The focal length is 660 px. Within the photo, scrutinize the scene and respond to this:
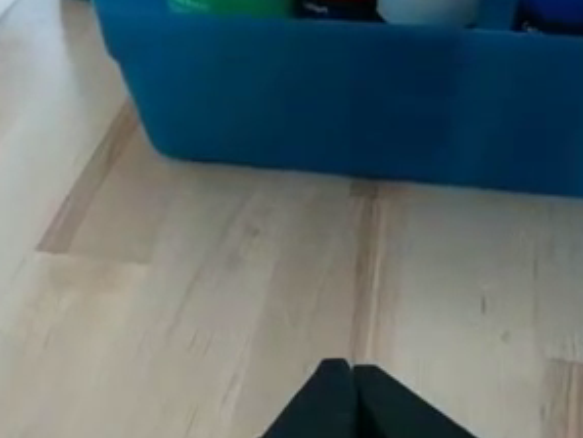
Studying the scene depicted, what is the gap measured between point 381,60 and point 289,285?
0.08 meters

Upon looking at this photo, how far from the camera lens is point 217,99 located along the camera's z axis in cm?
24.7

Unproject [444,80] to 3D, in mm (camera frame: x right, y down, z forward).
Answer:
(51, -45, 223)

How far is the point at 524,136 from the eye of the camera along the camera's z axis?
236mm

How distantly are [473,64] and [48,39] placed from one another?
9.29 inches

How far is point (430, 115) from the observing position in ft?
0.77

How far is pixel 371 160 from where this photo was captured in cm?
25.8

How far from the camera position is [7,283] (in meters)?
0.23

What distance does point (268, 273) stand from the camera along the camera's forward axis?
232 mm

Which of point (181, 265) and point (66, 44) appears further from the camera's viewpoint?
point (66, 44)

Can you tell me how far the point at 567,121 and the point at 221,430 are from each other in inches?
6.00

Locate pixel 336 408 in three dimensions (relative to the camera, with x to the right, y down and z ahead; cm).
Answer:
(0.6, 2.5, 8.5)

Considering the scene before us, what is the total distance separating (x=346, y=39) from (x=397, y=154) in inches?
2.07

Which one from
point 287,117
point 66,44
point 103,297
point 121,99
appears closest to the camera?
point 103,297

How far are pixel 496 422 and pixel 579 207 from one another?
10.3 cm

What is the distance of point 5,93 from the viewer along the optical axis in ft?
1.05

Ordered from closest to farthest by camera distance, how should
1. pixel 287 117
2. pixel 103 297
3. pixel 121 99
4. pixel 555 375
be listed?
pixel 555 375, pixel 103 297, pixel 287 117, pixel 121 99

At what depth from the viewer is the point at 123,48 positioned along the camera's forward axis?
238mm

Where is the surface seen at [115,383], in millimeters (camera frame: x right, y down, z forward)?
(-54, 51, 200)

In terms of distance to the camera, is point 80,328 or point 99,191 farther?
point 99,191

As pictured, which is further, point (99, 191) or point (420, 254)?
point (99, 191)

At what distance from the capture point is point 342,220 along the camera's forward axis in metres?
0.25

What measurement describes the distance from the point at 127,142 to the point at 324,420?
22.8cm
